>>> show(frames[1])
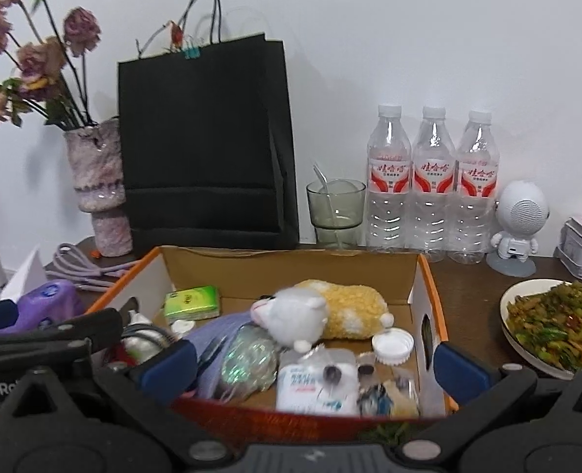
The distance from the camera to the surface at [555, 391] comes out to 7 cm.
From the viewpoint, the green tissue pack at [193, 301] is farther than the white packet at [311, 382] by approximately 16 cm.
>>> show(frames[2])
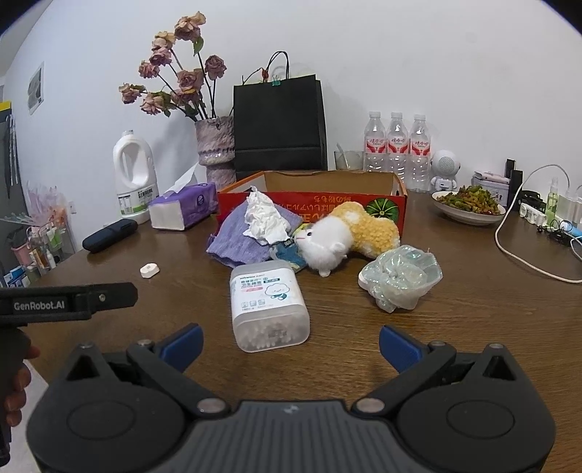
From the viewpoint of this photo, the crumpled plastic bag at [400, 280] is 24 cm away.
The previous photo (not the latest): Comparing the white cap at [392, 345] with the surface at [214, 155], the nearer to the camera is the white cap at [392, 345].
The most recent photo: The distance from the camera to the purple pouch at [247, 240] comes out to 38 cm.
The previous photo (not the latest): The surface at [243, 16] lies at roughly 49 cm from the camera.
